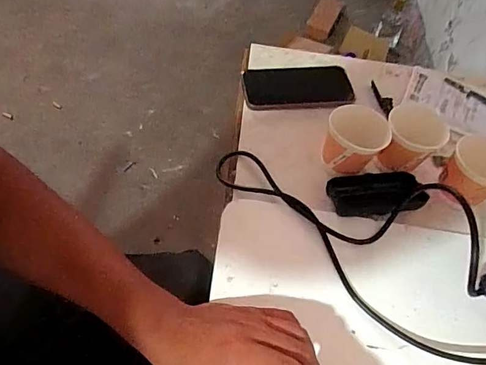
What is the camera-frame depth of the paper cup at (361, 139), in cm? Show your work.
Edges: (324, 139), (391, 139)
True size across the line of sight ~ 8.2 cm
Size in the image = 391 - 324 = 67 px
Focal length ~ 420 px
Distance from the camera = focal length * true size / size in the image = 420 * 8.2 / 67 = 51.4 cm
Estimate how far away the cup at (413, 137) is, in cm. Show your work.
Edges: (379, 165), (448, 125)
True size across the line of sight ~ 9.8 cm
Size in the image = sqrt((448 - 379)**2 + (165 - 125)**2) = 80 px
Distance from the camera = focal length * true size / size in the image = 420 * 9.8 / 80 = 51.5 cm
